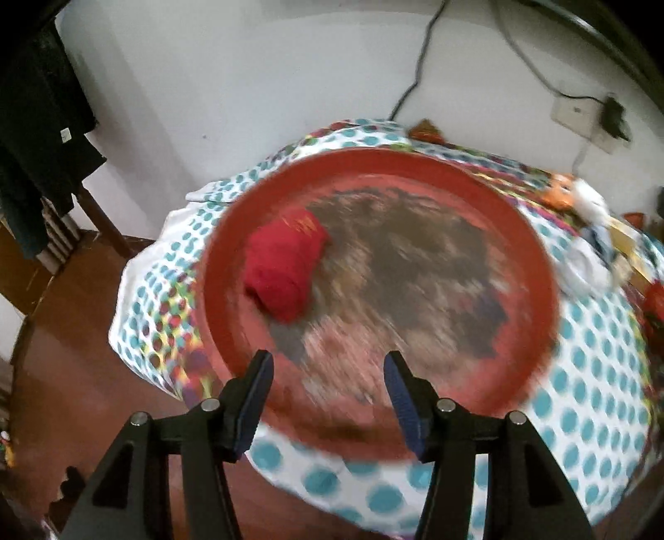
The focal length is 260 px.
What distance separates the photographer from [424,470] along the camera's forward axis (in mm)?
130

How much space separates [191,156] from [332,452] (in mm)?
731

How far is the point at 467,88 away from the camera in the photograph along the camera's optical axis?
0.881ft

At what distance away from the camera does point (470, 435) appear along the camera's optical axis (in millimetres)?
58

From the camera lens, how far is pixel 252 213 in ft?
0.851

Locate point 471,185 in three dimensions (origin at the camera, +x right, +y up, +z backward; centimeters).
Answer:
(16.8, 11.7, -24.8)

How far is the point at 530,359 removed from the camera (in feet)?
0.466

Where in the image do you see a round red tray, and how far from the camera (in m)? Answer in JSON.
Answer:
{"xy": [519, 233], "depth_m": 0.206}

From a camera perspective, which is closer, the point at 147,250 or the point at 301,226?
the point at 301,226

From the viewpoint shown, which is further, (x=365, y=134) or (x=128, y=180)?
(x=128, y=180)

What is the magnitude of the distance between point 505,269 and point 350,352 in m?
0.176

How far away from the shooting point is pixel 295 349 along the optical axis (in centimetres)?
18.9

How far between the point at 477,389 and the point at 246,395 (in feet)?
0.534

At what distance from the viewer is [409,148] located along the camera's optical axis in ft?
1.042

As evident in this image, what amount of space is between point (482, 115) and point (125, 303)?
73.7cm

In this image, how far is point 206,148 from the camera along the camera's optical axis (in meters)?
0.531

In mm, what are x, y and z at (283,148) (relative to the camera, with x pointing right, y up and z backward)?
(-89, 278, -459)

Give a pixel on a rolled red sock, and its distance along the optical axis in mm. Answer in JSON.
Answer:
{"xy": [286, 266], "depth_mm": 175}
